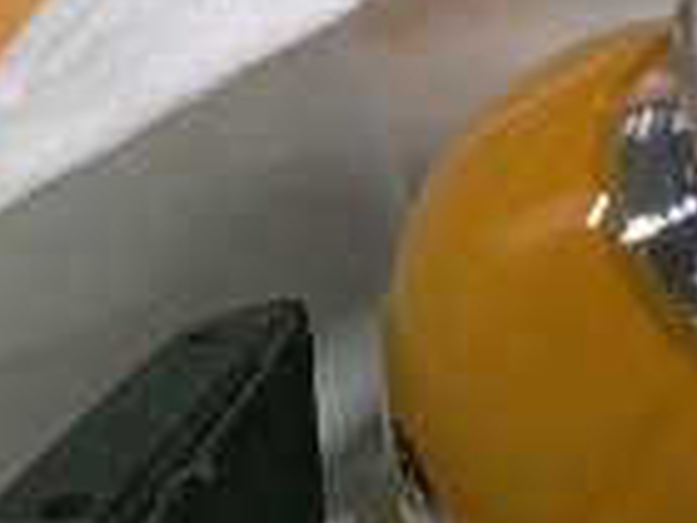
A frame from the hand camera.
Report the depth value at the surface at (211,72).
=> approx. 10.5 cm
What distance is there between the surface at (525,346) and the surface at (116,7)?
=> approx. 7.6 cm
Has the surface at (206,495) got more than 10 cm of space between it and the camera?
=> no
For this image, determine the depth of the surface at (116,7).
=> approx. 12.2 cm
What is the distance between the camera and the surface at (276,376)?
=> approx. 8.8 cm
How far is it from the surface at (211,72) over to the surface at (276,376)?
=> approx. 3.2 cm
